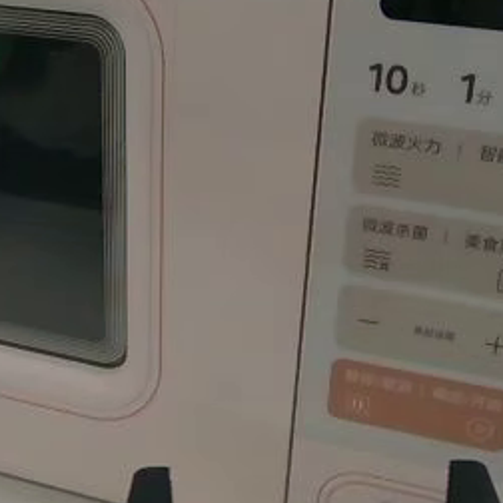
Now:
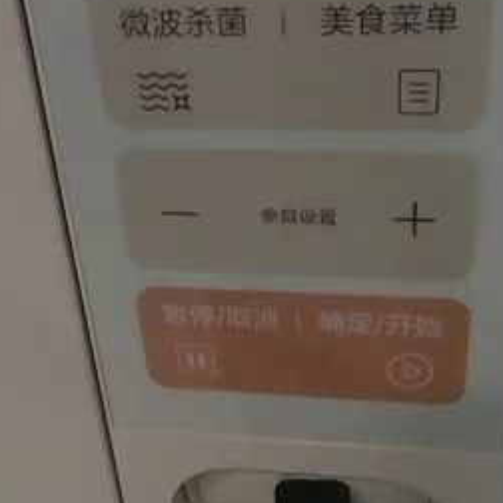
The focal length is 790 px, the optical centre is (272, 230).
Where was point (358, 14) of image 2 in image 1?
[484, 240]
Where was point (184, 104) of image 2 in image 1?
[385, 267]
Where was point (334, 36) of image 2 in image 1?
[470, 248]
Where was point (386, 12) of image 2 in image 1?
[498, 242]
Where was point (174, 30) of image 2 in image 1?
[389, 232]
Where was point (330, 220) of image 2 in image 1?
[450, 338]
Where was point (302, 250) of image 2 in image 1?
[432, 351]
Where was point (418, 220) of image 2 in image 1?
[498, 346]
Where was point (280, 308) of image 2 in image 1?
[413, 381]
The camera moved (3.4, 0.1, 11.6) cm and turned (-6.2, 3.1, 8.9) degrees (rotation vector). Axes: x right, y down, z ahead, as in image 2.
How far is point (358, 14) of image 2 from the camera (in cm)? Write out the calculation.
Match in image 1: (484, 240)
Lens distortion: small
Without the rotation = (484, 240) rotated by (6.2, -3.1, -8.9) degrees = (433, 126)
Disparity in y = 126 − 14 = 112 px
Pixels from centre = 126 − 230 = -104 px
Depth = (focal length × move down − pixels from centre × move ahead) ÷ disparity = (790 × 0.1 − (-104) × 11.6) ÷ 112 = (79 − (-1206.4)) ÷ 112 = 1285.4 ÷ 112 = 11.5 cm
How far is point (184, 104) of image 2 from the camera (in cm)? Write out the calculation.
Match in image 1: (385, 267)
Lens distortion: small
Without the rotation = (385, 267) rotated by (6.2, -3.1, -8.9) degrees = (340, 167)
Disparity in x = 340 − 184 = 156 px
Pixels from centre = 340 − 272 = 68 px
Depth = (focal length × move right − pixels from centre × move ahead) ÷ disparity = (790 × 3.4 − 68 × 11.6) ÷ 156 = (2686 − 788.8) ÷ 156 = 1897.2 ÷ 156 = 12.2 cm
